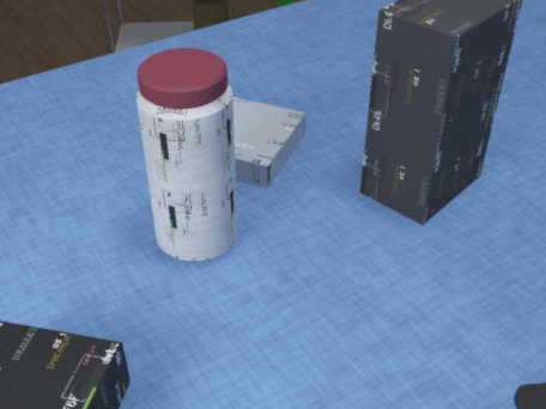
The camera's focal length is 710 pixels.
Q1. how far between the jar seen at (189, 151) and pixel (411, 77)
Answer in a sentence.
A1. A string stretched from the jar seen at (189, 151) to pixel (411, 77) would measure 166 mm.

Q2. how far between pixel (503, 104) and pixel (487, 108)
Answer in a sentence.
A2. A string stretched from pixel (503, 104) to pixel (487, 108) would measure 164 mm.

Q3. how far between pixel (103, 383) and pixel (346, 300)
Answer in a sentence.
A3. A string stretched from pixel (103, 383) to pixel (346, 300) would measure 182 mm.

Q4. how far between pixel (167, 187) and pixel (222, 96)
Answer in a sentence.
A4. A string stretched from pixel (167, 187) to pixel (222, 96) would measure 74 mm.

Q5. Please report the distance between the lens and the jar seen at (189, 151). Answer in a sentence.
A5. The camera's distance to the jar seen at (189, 151) comes out to 459 mm.

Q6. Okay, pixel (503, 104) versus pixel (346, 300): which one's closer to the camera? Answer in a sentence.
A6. Comparing pixel (503, 104) with pixel (346, 300), the nearer to the camera is pixel (346, 300).

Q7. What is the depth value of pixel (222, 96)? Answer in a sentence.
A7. Measured from the camera, pixel (222, 96) is 458 mm away.

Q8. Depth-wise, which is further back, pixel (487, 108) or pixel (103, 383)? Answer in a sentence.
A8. Between pixel (103, 383) and pixel (487, 108), the one that lies farther from the camera is pixel (487, 108).

